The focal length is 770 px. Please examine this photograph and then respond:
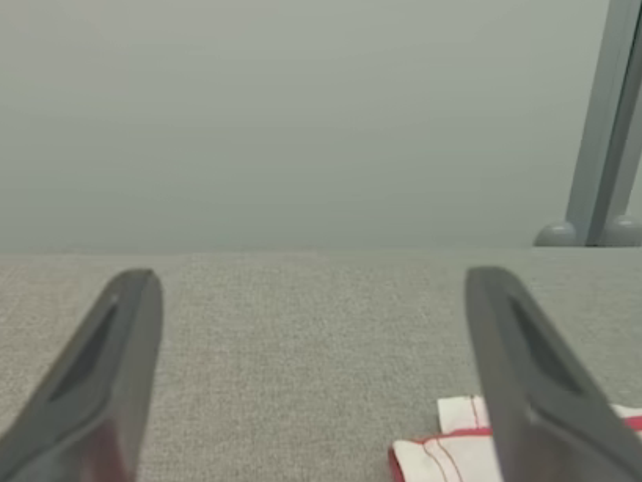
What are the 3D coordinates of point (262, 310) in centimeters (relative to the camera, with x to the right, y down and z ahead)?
(-2.7, 3.2, 36.7)

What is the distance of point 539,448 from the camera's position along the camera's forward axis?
0.081 metres

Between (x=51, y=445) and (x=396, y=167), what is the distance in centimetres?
64.3

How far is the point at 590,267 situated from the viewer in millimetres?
424

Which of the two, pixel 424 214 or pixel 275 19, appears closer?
pixel 275 19

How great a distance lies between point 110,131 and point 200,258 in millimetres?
297

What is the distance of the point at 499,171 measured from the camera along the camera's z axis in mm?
720

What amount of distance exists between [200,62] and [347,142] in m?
0.147

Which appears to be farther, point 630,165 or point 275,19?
point 630,165

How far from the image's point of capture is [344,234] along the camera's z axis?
0.734 m

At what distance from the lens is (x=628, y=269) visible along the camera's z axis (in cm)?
42.6

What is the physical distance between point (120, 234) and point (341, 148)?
0.714 feet

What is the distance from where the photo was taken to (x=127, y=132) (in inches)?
26.43

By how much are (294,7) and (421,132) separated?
0.524 feet

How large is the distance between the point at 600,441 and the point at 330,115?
0.617 m

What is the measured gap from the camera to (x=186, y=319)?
35.7 cm

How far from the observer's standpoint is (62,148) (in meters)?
0.672

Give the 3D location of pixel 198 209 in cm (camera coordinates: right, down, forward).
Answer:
(-11.1, -3.0, 71.0)

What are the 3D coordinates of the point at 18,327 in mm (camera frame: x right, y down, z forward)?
(-136, 39, 348)

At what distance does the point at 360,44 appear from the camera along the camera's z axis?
0.653 m
